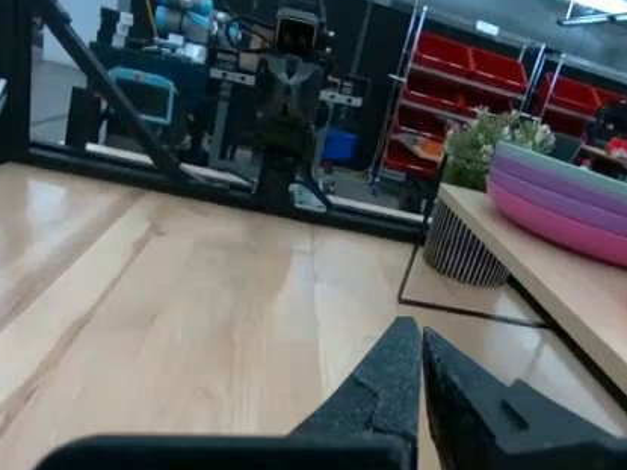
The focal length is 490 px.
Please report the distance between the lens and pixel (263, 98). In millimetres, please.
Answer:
543 mm
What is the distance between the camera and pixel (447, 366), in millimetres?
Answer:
79 mm
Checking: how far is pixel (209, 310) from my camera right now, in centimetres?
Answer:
46 cm
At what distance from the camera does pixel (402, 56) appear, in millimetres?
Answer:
3689 mm
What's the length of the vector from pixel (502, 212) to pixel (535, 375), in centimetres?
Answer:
18 cm
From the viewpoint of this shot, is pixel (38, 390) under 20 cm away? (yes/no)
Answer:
no
